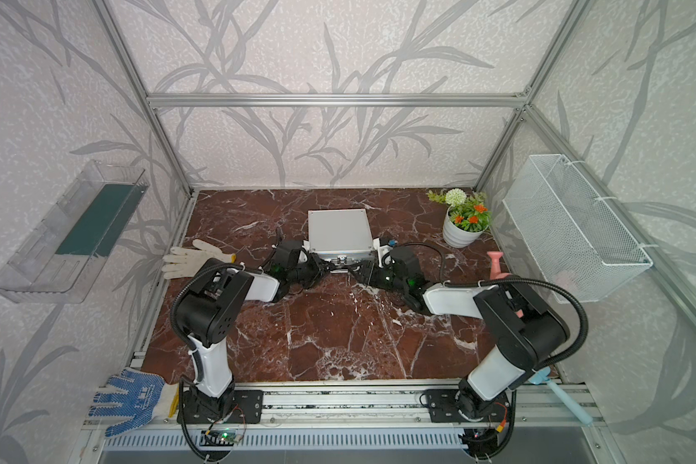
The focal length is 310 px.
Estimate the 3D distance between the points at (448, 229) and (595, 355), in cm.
46.9
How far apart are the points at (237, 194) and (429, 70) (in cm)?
80.6
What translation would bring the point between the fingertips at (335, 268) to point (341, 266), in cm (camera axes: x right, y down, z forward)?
2.0, -0.4, 3.2
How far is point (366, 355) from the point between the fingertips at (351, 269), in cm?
23.7
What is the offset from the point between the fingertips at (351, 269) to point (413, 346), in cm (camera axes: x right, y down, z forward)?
16.3, 20.1, -7.6
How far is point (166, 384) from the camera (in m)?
0.781
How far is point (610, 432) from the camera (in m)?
0.722
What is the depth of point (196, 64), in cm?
89.5
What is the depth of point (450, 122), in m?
1.057
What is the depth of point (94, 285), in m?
0.609
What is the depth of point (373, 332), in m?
0.873
